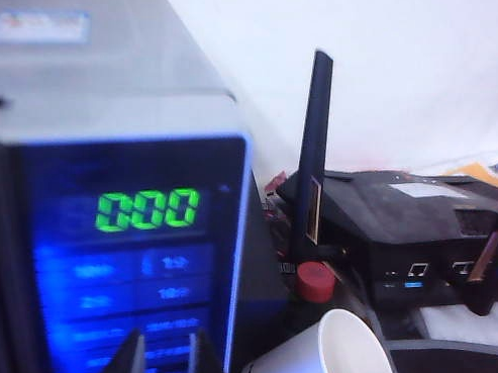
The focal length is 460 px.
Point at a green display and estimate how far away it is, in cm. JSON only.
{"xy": [152, 208], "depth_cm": 15.3}
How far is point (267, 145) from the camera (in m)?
0.621
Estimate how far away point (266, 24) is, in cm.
54.5
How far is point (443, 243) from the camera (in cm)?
37.6
